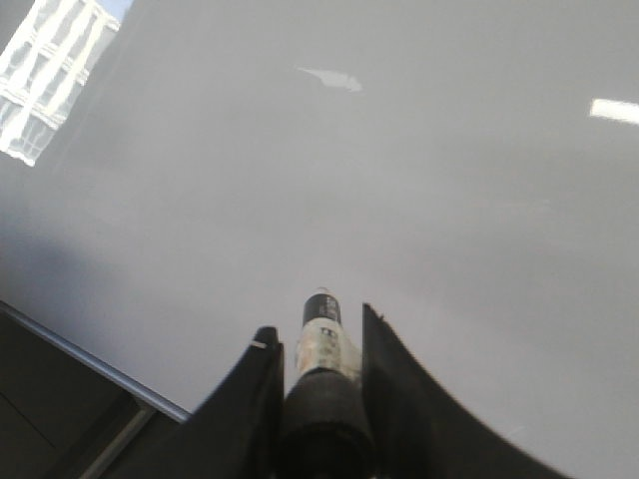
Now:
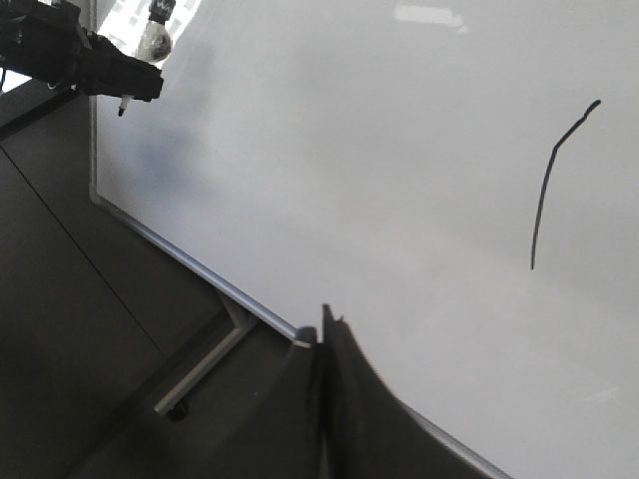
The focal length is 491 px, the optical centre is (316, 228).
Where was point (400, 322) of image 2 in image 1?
hidden
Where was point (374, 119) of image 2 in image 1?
[254, 196]
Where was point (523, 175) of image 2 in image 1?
[391, 245]
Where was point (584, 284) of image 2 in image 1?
[454, 345]
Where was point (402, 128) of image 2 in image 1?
[280, 204]
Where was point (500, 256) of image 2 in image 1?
hidden
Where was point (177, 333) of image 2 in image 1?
[70, 425]
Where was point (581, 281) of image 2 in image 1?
[451, 342]
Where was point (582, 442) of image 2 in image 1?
out of view
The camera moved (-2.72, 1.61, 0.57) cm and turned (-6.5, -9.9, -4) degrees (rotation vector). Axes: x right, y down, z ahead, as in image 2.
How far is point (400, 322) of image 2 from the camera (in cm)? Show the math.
Same point in image 1: hidden, so can't triangulate
Estimated depth: about 45.8 cm
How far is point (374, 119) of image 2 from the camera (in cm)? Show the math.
Same point in image 1: (254, 196)
Lens distortion: small
Without the rotation = (254, 196) rotated by (6.5, 9.9, 4) degrees = (343, 138)
Disparity in x = 343 - 374 = -31 px
Pixels from centre = 343 - 316 = 27 px
Depth = (focal length * move right - pixels from centre * move ahead) / disparity = (491 * (-2.72) - 27 * 0.57) / (-31) = (-1335.52 - 15.39) / (-31) = -1350.91 / (-31) = 43.6 cm
